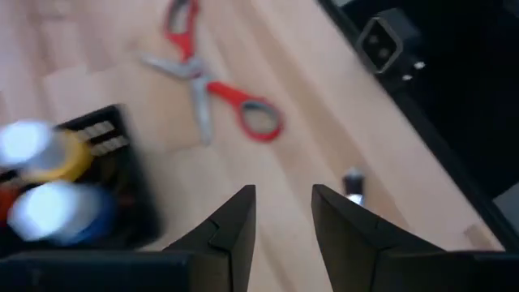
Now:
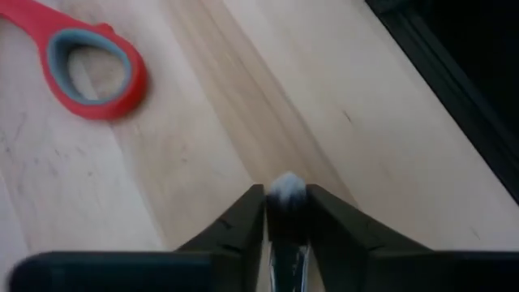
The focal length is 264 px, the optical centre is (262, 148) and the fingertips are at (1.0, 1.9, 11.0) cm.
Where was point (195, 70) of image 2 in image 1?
[302, 119]
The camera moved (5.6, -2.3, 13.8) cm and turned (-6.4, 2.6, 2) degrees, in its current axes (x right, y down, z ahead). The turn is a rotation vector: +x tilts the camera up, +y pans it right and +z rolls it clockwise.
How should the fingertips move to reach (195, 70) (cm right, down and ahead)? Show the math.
Match in image 1: (302, 119)
Lens distortion: small
Corrected for the turn = (302, 119) rotated by (6.4, -2.6, -2) degrees = (289, 88)
Parallax in x = 289 − 195 = 94 px
Pixels from centre = 289 − 262 = 27 px
Depth = (focal length × move right − pixels from centre × move ahead) ÷ parallax = (264 × 5.6 − 27 × 13.8) ÷ 94 = (1478.4 − 372.6) ÷ 94 = 1105.8 ÷ 94 = 11.8 cm
Right of the camera = (x − centre x) × depth ÷ focal length = (195 − 262) × 11.8 ÷ 264 = -3.0 cm
Down from the camera = (y − centre y) × depth ÷ focal length = (70 − 148) × 11.8 ÷ 264 = -3.5 cm
Offset = (right, down, depth) − fingertips = (-3.0, -3.5, 11.8) − (1.0, 1.9, 11.0) = (-4.0, -5.4, 0.8) cm
Would closing now pinch that exact spot? no
